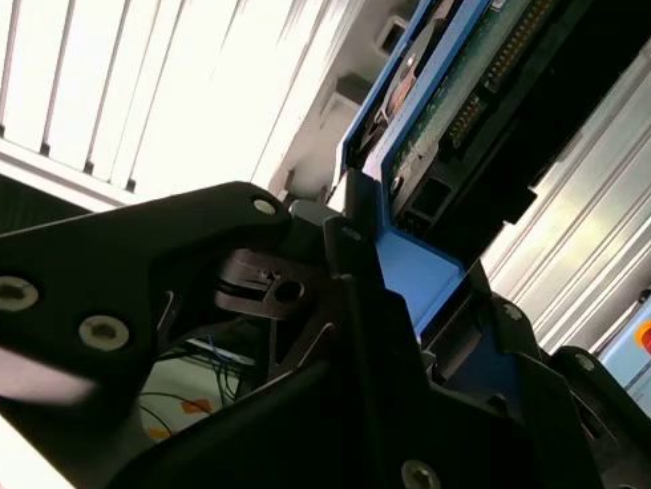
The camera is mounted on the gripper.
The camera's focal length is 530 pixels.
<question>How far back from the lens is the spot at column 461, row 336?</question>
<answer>126 mm.</answer>
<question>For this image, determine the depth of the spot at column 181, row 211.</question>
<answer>98 mm.</answer>
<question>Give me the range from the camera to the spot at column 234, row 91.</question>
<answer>457 mm.</answer>
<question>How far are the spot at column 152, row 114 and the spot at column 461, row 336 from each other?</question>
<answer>416 mm.</answer>
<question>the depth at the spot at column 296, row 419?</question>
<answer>73 mm.</answer>
